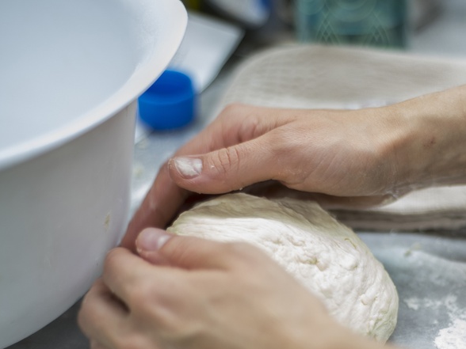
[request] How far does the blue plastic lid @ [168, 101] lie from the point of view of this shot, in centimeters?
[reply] About 81.0 cm.
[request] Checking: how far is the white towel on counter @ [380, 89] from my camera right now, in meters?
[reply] About 0.837 m.
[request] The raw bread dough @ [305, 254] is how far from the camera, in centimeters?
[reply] About 60.8 cm.
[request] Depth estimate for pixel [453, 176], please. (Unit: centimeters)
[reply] About 68.8 cm.
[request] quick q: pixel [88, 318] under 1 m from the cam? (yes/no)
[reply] Yes.
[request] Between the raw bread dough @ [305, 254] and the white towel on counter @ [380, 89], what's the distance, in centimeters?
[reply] About 27.2 cm.
